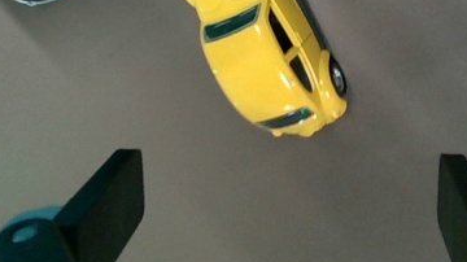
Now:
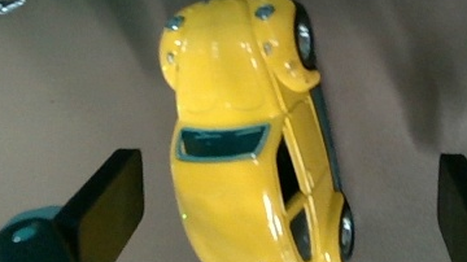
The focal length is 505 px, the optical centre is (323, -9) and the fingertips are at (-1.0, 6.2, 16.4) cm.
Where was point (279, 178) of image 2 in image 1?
[274, 34]
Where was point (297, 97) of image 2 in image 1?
out of view
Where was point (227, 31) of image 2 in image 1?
out of view
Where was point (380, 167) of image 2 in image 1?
[354, 35]
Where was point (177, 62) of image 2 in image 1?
out of view
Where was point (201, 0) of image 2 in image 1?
out of view
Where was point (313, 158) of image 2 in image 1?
[297, 23]
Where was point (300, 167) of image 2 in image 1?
[288, 28]
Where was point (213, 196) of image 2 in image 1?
[232, 57]
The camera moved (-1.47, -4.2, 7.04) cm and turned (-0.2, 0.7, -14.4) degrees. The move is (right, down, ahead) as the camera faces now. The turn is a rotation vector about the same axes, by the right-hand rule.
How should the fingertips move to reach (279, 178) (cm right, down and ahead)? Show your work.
In image 1: (274, 34)
Lens distortion: small
With the camera's turn undone = (274, 34) rotated by (0.2, -0.7, 14.4) degrees = (259, 18)
Parallax in y = 18 - 178 = -160 px
Pixels from centre = 18 - (-9) = 27 px
Depth = (focal length * move down - pixels from centre * move ahead) / parallax = (505 * (-4.2) - 27 * 7.04) / (-160) = (-2121 - 190.08) / (-160) = -2311.08 / (-160) = 14.4 cm
Right of the camera = (x - centre x) * depth / focal length = (279 - 323) * 14.4 / 505 = -1.3 cm
Down from the camera = (y - centre y) * depth / focal length = (178 - (-9)) * 14.4 / 505 = 5.3 cm
Offset = (right, down, depth) - fingertips = (-1.3, 5.3, 14.4) - (-1.0, 6.2, 16.4) = (-0.3, -0.9, -2.0) cm
Between the fingers? maybe
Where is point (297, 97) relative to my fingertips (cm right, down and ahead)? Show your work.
In image 1: out of view, so can't triangulate
Depth by eye ~ 15.7 cm
Right of the camera = (x - centre x) * depth / focal length = (297 - 323) * 15.7 / 505 = -0.8 cm
Down from the camera = (y - centre y) * depth / focal length = (97 - (-9)) * 15.7 / 505 = 3.3 cm
Offset = (right, down, depth) - fingertips = (-0.8, 3.3, 15.7) - (-1.0, 6.2, 16.4) = (0.2, -2.9, -0.7) cm
Between the fingers? no
